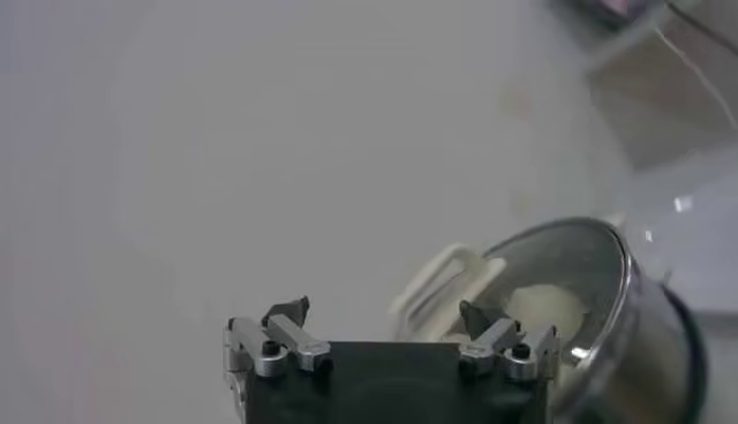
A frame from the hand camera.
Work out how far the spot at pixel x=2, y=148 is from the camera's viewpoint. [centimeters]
roughly 59.4 centimetres
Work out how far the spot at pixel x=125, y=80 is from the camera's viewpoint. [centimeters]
roughly 64.8 centimetres
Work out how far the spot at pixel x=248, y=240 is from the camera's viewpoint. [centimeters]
roughly 66.5 centimetres
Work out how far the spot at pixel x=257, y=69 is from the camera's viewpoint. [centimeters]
roughly 70.0 centimetres
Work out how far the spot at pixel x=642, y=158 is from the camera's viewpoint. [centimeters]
roughly 88.1 centimetres
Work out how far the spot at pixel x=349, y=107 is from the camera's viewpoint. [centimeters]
roughly 73.3 centimetres
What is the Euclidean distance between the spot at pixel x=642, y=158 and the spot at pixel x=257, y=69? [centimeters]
roughly 87.5 centimetres
